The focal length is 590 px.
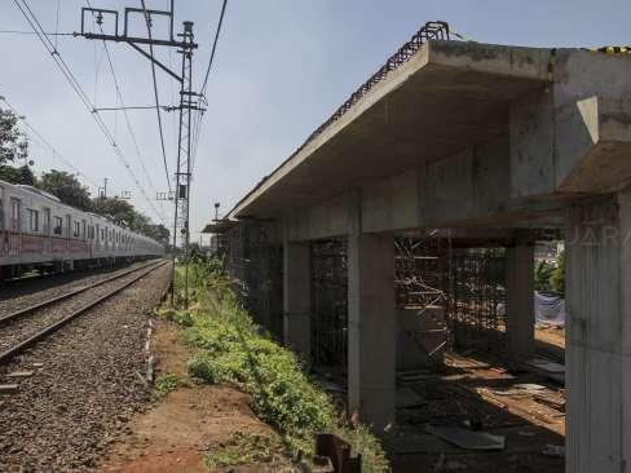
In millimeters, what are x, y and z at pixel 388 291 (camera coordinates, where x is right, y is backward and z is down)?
(1356, -10983, 1021)

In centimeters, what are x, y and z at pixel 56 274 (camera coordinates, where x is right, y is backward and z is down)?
(-1147, -2601, 169)

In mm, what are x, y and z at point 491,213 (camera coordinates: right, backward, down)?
(1948, -6539, -250)

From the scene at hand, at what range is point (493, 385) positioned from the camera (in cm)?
1621

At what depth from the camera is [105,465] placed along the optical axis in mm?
4963

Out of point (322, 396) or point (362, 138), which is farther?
point (322, 396)

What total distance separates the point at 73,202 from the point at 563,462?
62756mm

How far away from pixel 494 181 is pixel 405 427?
6952 mm

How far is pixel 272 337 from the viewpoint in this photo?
17363 millimetres

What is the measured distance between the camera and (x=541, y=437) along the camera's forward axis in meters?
11.5

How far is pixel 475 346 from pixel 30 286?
51.4ft

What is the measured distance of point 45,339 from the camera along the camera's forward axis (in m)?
10.0

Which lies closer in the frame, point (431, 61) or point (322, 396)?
point (431, 61)

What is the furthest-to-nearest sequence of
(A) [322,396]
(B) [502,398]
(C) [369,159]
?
(B) [502,398], (A) [322,396], (C) [369,159]

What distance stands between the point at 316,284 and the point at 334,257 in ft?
4.60

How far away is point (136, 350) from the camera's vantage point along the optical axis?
31.4ft

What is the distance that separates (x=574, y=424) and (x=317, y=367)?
12.9 meters

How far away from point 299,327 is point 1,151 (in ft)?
97.1

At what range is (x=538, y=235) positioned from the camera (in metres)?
18.9

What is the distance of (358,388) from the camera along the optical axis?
1097 cm

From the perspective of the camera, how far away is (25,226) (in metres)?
18.3

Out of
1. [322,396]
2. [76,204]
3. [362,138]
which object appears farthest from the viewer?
[76,204]

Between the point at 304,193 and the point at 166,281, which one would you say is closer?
the point at 304,193
